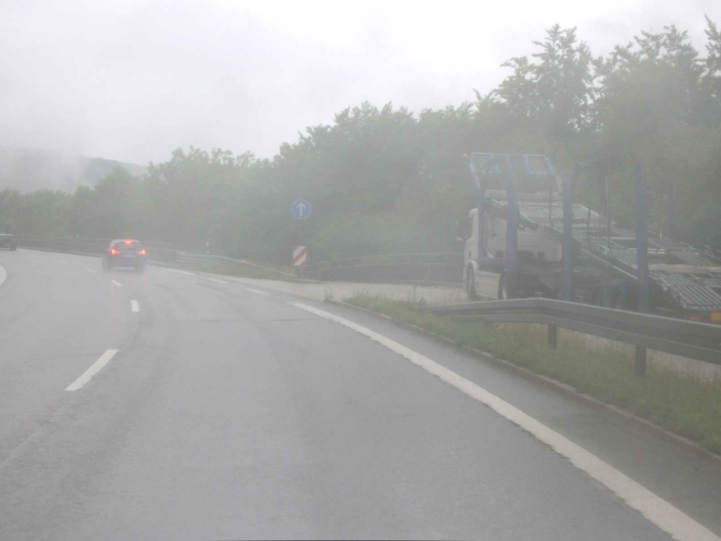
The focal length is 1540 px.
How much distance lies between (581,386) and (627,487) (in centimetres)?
541

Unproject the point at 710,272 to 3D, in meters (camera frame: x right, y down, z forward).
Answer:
(6.03, 0.04, 26.71)

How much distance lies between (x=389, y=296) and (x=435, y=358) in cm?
1439

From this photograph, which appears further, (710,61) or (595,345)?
(710,61)

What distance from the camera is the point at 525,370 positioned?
58.6ft

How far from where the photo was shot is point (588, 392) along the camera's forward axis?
47.5 feet

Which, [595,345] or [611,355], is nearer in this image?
[611,355]

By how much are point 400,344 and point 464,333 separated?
1002 millimetres

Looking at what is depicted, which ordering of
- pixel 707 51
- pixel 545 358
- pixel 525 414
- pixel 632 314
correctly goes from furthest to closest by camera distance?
1. pixel 707 51
2. pixel 632 314
3. pixel 545 358
4. pixel 525 414

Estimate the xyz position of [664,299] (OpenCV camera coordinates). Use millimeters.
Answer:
(5627, 527, 28668)

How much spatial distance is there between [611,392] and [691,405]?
1865 mm

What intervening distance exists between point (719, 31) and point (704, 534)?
62.1m

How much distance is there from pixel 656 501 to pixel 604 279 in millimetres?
29658

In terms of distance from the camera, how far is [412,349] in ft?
73.1

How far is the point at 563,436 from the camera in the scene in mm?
12096

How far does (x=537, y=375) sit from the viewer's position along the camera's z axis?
55.5 ft

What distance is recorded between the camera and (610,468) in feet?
33.9

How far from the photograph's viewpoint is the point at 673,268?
3041 cm

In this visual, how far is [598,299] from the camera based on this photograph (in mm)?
32848

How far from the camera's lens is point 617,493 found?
947 cm

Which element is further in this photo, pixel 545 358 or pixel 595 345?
pixel 595 345

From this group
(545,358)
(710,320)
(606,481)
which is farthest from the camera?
(710,320)

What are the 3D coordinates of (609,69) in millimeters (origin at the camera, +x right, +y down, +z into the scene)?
(12196, -9771, 75791)
